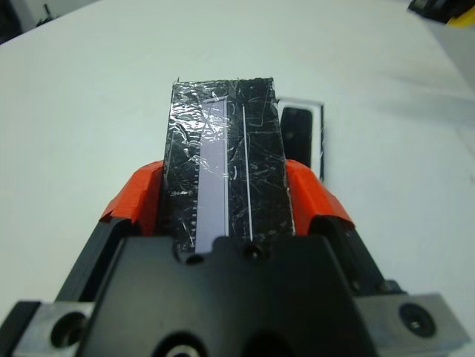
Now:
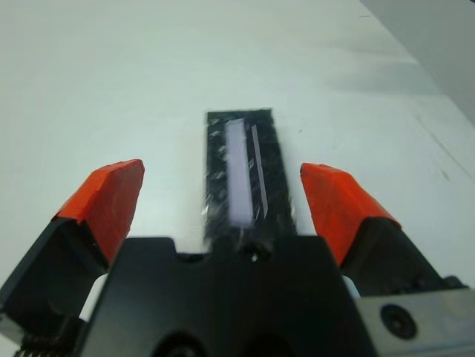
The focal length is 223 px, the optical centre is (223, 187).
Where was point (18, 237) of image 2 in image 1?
[123, 155]
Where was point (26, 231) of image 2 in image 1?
[129, 153]
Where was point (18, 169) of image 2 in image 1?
[127, 116]
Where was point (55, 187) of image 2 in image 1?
[151, 131]
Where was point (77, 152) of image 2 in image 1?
[168, 113]
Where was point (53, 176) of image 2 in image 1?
[150, 125]
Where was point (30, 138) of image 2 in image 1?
[136, 99]
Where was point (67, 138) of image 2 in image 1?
[161, 103]
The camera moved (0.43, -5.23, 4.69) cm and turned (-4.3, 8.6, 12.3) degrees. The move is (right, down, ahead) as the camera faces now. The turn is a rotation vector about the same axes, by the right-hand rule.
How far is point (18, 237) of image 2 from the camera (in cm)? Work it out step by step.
In image 1: (123, 155)
Lens distortion: small
Corrected for the turn = (123, 155) rotated by (4.3, -8.6, -12.3) degrees = (71, 162)
Shift in y = 162 − 237 = -75 px
Pixels from centre = 162 − 187 = -25 px
Depth = (focal length × move down − pixels from centre × move ahead) ÷ shift = (223 × (-5.23) − (-25) × 4.69) ÷ (-75) = (-1166.29 − (-117.25)) ÷ (-75) = -1049.04 ÷ (-75) = 14.0 cm
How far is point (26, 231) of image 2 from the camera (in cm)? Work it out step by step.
In image 1: (129, 153)
Lens distortion: small
Corrected for the turn = (129, 153) rotated by (4.3, -8.6, -12.3) degrees = (78, 159)
Shift in y = 159 − 231 = -72 px
Pixels from centre = 159 − 187 = -28 px
Depth = (focal length × move down − pixels from centre × move ahead) ÷ shift = (223 × (-5.23) − (-28) × 4.69) ÷ (-72) = (-1166.29 − (-131.32)) ÷ (-72) = -1034.97 ÷ (-72) = 14.4 cm
